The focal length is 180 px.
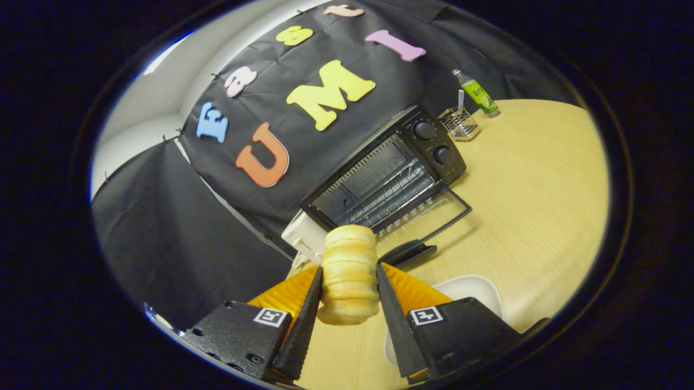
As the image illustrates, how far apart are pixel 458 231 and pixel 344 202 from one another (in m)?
0.30

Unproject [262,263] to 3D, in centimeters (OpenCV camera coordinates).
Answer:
(-46.3, 36.6, 78.8)

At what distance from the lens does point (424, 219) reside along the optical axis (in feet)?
1.02

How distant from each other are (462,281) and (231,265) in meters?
0.91

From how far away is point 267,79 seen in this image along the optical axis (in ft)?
2.16

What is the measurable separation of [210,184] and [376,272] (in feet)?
3.81

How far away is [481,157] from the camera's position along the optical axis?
304 mm

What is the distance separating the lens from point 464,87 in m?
0.32

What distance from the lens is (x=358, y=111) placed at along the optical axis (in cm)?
64.5

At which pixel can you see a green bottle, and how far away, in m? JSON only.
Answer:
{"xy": [478, 95], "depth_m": 0.307}

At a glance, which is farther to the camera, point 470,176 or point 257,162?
point 257,162

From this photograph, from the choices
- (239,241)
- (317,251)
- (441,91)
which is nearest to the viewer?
(317,251)

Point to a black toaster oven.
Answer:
(387, 173)

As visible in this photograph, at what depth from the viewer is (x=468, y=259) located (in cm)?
17.8

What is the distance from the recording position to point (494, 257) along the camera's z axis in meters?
0.15

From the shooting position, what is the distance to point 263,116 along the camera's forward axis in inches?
28.88

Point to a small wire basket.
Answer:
(460, 123)

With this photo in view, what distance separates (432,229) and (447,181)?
4.41 inches

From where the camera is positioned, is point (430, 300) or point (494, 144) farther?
point (494, 144)

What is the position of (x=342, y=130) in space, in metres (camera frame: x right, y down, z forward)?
(-0.038, -0.340, 0.685)

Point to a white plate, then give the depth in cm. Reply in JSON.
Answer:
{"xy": [477, 290], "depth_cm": 12.2}

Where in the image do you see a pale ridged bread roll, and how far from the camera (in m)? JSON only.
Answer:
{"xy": [349, 265], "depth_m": 0.129}

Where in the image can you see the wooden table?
[531,206]
